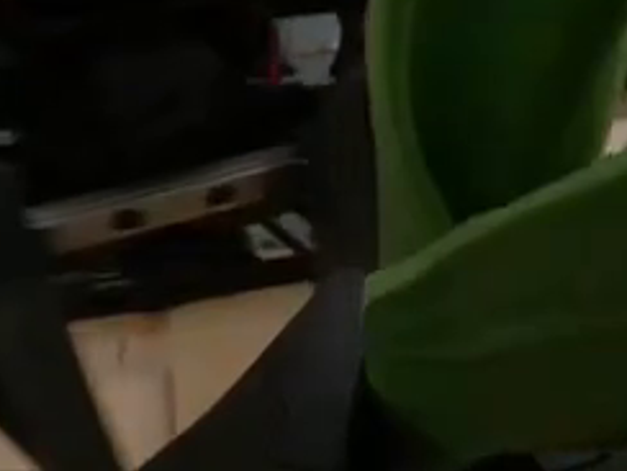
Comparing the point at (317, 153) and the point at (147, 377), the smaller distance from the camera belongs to the point at (317, 153).
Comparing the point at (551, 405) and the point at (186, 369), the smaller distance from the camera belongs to the point at (551, 405).
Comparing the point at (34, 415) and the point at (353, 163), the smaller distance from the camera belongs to the point at (34, 415).
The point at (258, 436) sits 6.5 centimeters from the camera.
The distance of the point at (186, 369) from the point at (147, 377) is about 2.1 centimeters.
